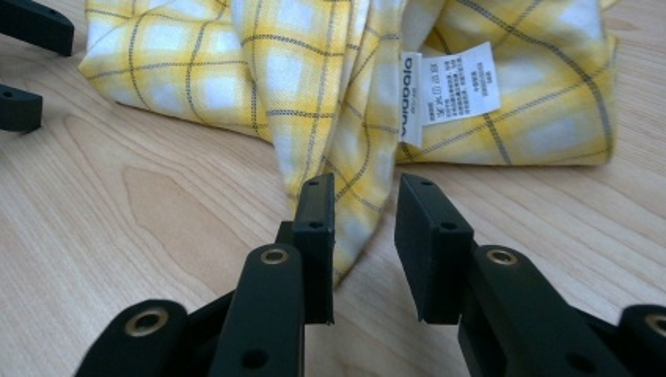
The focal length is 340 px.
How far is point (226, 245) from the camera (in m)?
0.131
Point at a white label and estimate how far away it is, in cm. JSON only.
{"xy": [459, 76], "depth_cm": 12.6}
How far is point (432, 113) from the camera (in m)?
0.131
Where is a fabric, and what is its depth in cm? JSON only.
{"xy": [274, 69], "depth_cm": 11.9}
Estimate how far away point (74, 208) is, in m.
0.146
